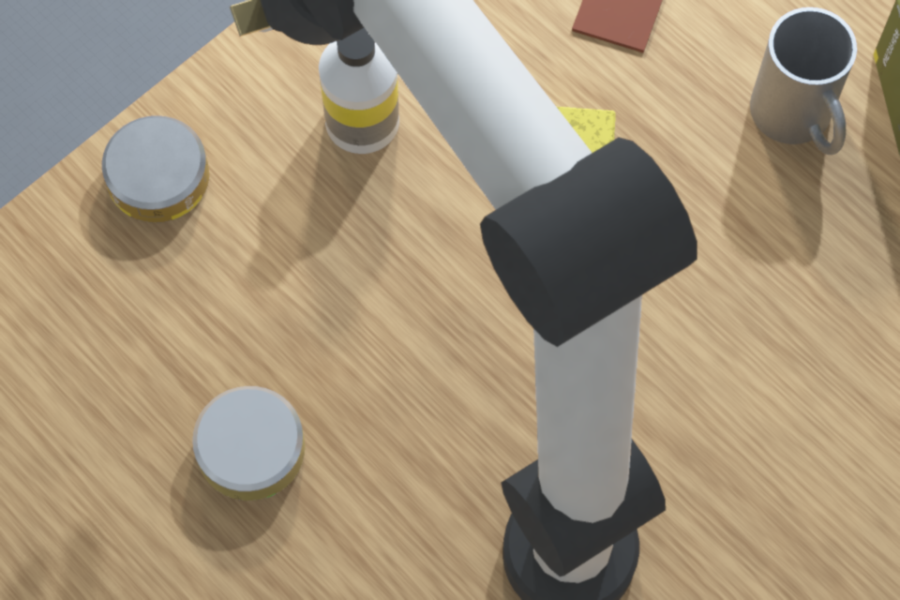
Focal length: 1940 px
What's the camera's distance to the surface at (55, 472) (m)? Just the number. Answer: 1.51
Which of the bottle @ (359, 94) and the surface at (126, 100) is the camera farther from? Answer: surface at (126, 100)
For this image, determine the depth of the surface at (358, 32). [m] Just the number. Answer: 1.51
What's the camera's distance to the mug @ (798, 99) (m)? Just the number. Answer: 1.55
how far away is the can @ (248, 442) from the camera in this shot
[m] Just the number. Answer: 1.49
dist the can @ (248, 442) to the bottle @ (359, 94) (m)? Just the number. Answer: 0.29
